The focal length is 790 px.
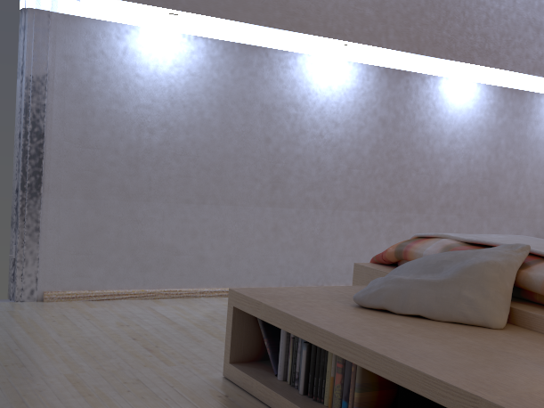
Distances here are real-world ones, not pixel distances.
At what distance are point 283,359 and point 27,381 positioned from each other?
80cm

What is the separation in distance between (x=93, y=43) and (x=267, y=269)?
144 cm

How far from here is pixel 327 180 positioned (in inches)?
173

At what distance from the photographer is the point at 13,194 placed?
3.70m

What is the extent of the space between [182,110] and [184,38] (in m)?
0.35

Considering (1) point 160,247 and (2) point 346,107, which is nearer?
(1) point 160,247

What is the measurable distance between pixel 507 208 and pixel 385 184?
0.99m

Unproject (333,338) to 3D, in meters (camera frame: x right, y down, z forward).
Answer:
(0.16, 0.36, 2.08)

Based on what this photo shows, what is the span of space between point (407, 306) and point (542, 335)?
0.41 m

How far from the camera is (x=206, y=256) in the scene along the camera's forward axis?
13.4 feet

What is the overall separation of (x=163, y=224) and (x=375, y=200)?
1278 mm

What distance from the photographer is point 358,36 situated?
4.14 metres

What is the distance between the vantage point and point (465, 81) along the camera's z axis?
15.7ft

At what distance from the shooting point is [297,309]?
7.81 feet

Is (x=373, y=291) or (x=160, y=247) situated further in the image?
(x=160, y=247)

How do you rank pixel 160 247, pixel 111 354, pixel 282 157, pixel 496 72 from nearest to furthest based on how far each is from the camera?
pixel 111 354
pixel 160 247
pixel 282 157
pixel 496 72

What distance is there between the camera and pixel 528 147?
5.08 metres

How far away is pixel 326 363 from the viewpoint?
226 centimetres

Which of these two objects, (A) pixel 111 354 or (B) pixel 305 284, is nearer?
(A) pixel 111 354

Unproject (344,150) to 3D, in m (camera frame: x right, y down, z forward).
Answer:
(0.40, -0.30, 4.42)

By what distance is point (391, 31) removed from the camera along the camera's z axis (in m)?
4.23

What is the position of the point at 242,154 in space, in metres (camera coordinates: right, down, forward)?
(-0.15, -0.26, 4.14)

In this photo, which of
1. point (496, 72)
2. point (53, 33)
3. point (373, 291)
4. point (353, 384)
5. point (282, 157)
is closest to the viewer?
point (353, 384)
